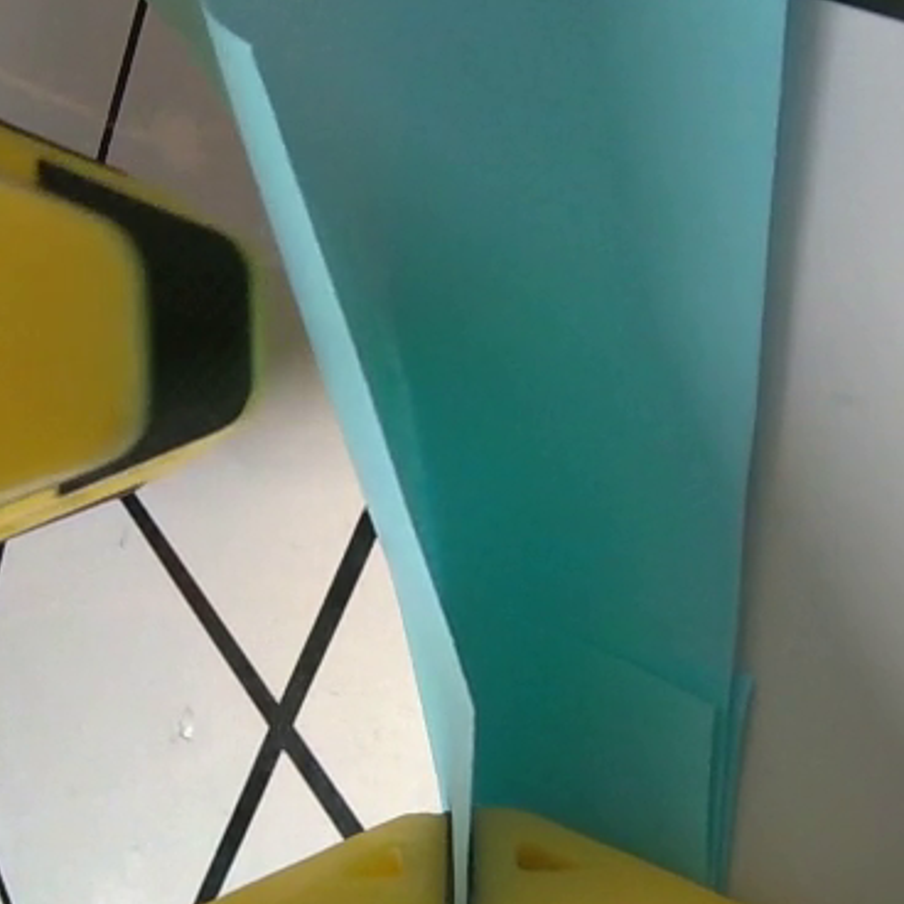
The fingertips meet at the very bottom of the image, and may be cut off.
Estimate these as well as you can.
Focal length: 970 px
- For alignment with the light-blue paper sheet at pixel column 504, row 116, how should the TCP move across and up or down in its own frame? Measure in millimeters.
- Right by 3mm; up by 65mm.
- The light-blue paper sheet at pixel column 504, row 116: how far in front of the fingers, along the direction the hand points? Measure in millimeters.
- Roughly 22mm.
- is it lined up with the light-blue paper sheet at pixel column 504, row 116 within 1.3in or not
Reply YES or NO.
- NO.
